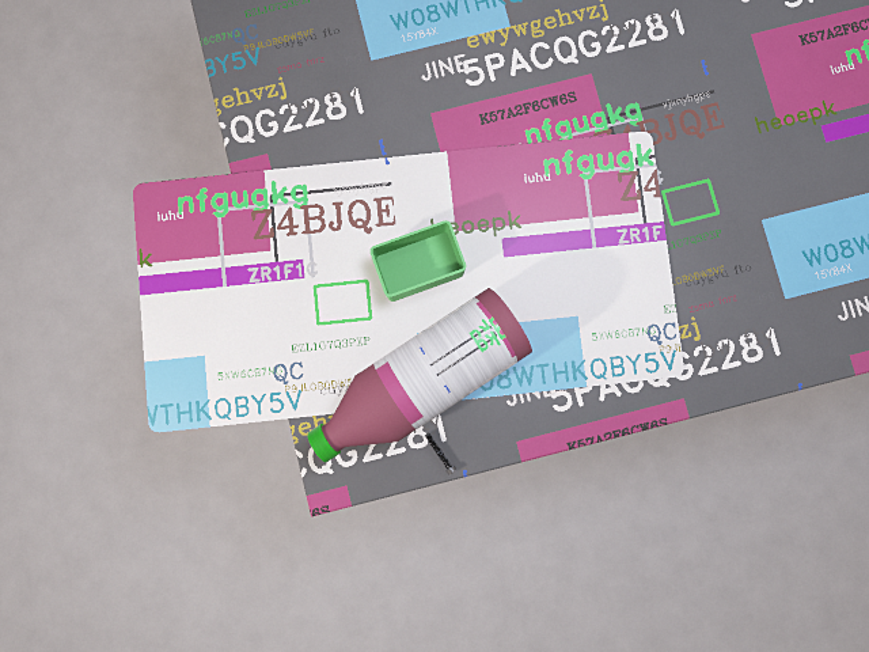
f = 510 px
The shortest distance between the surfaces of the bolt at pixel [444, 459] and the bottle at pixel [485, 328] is 20 millimeters.
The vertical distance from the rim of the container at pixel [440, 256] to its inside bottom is 33 millimeters.
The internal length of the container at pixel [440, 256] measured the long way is 70 millimeters.
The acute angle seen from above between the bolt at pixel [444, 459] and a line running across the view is 55 degrees.
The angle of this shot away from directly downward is 4 degrees.
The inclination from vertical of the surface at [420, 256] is 90 degrees.
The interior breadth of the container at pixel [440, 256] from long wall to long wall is 43 millimeters.
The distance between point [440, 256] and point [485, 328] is 102 millimeters.
